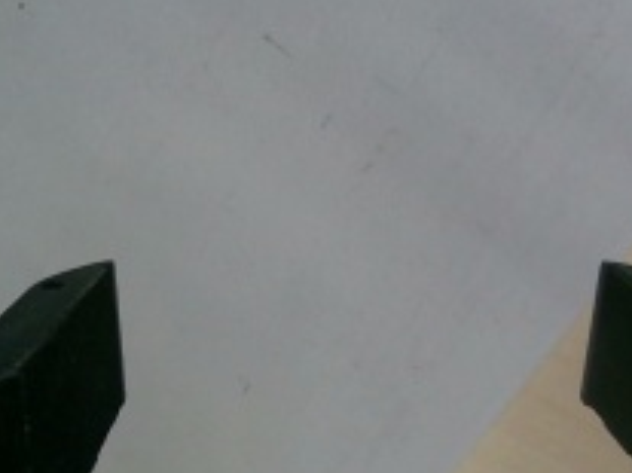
sensor-to-spot at pixel x=529, y=270 distance: 29.6 centimeters
measured depth of the spot at pixel x=618, y=7: 28.7 centimeters
the spot at pixel x=511, y=7 depth (from camera): 28.9 centimeters
the spot at pixel x=4, y=257 range from camera: 30.8 centimeters
the spot at pixel x=270, y=38 z distance from camera: 29.5 centimeters
